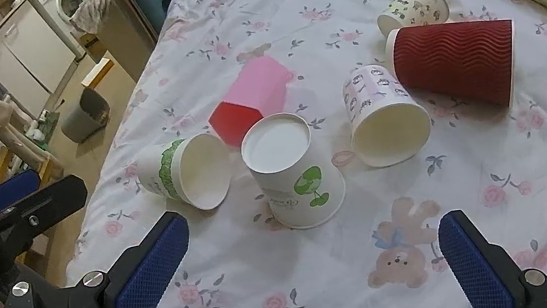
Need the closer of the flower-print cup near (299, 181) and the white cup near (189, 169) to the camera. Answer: the flower-print cup
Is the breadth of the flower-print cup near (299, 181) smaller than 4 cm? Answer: no
